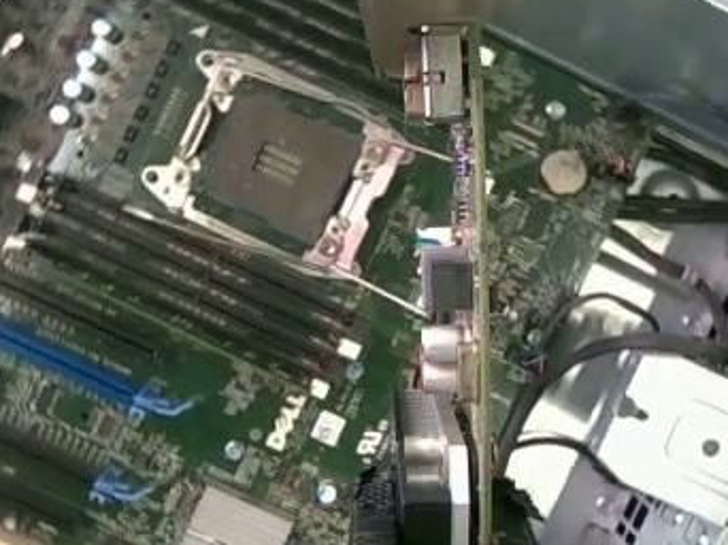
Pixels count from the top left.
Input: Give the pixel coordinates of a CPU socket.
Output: (273, 171)
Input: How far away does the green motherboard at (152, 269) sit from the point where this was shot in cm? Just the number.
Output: 37
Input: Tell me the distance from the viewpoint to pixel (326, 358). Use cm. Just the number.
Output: 36
